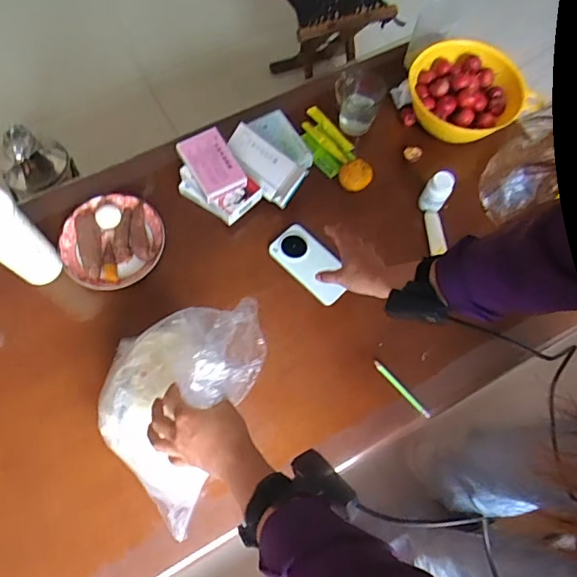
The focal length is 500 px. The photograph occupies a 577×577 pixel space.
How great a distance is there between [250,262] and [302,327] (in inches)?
5.45

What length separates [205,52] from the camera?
4.736 ft

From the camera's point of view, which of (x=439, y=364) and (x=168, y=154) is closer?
(x=439, y=364)

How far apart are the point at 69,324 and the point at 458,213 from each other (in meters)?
0.649

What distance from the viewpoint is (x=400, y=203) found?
2.729 feet

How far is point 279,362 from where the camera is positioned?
2.430 ft

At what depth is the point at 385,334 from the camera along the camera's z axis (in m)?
0.765

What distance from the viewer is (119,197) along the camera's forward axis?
2.650 feet

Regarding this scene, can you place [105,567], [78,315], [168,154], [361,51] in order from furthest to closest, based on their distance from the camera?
[361,51] > [168,154] > [78,315] > [105,567]

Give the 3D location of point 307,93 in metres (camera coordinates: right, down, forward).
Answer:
(0.035, -0.351, 0.893)

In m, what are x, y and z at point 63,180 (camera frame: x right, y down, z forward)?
(-0.481, -0.231, 1.060)

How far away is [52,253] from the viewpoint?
761 millimetres

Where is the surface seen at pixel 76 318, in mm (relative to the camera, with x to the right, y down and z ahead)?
(-330, 47, 774)

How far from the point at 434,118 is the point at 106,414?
66.8cm

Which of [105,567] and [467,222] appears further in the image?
[467,222]

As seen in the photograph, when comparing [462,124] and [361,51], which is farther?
[361,51]

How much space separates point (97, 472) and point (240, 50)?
49.76 inches

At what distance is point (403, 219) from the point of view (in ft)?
2.716

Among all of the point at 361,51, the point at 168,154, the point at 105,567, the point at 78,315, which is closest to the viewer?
the point at 105,567

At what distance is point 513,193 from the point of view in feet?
2.564

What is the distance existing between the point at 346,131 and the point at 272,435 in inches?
21.08

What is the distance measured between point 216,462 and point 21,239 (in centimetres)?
44.1

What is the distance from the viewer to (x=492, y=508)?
77.5 cm
